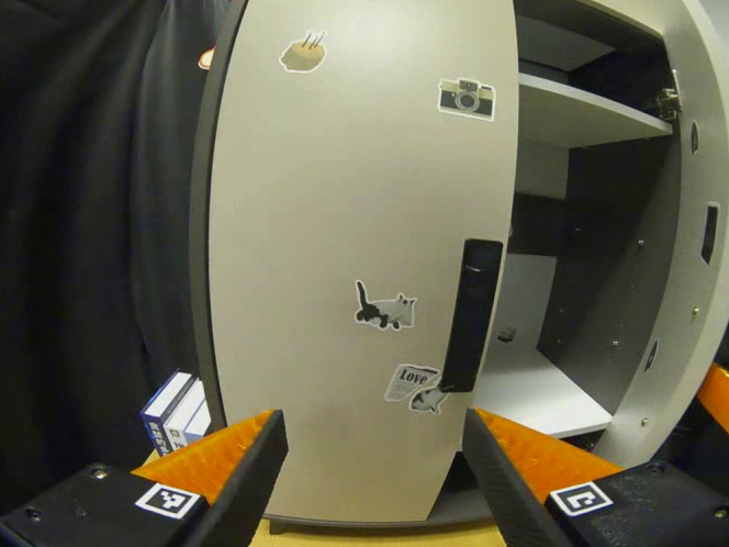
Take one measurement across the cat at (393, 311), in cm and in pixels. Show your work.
Real span ≈ 4.6 cm
Endpoints: (359, 302), (413, 317)
Span in the image = √((413 - 359)² + (317 - 302)²) = 56 px
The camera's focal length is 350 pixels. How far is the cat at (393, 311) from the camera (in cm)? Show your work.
Distance = focal length · real span / span in the image = 350 · 4.6 / 56 = 28.7 cm
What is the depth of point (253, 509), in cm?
8.2
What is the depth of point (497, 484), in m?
0.09
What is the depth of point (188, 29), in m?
0.55
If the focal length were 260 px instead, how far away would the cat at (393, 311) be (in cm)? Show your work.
Distance = focal length · real span / span in the image = 260 · 4.6 / 56 = 21.4 cm
